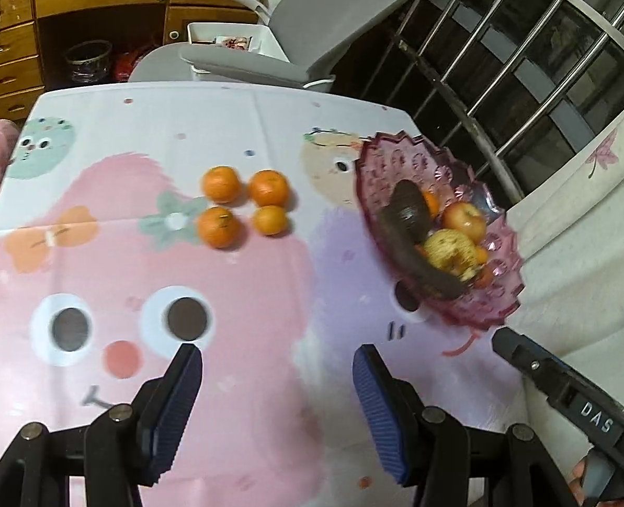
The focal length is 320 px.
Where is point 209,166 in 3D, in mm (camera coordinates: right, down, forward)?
(-118, -103, 355)

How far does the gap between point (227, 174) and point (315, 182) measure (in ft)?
0.412

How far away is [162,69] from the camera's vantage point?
0.717m

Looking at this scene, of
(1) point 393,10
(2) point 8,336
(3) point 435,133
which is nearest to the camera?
(2) point 8,336

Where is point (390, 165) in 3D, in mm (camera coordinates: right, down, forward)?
(107, -117, 413)

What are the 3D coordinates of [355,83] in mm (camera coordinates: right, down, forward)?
(155, -555, 945)

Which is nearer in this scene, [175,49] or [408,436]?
[408,436]

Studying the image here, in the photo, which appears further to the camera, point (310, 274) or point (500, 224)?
point (500, 224)

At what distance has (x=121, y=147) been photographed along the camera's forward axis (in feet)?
1.066

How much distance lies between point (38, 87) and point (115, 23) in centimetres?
46.7

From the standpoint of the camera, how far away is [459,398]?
13.09 inches

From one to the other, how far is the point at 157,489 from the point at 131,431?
208 millimetres

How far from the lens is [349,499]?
0.239 metres

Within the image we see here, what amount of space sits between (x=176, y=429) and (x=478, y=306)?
1.204ft

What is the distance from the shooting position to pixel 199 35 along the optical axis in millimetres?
759

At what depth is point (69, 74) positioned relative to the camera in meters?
0.957

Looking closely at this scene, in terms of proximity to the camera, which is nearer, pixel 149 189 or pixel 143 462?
pixel 143 462

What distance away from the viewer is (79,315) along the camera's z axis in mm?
229

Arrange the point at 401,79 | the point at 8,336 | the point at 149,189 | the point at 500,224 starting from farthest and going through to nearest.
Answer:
the point at 401,79 > the point at 500,224 > the point at 149,189 > the point at 8,336

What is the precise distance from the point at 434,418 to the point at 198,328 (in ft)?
0.773

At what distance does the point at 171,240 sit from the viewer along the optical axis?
297mm

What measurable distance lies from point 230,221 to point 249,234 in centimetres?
4.0

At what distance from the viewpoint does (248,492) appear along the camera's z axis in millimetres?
215
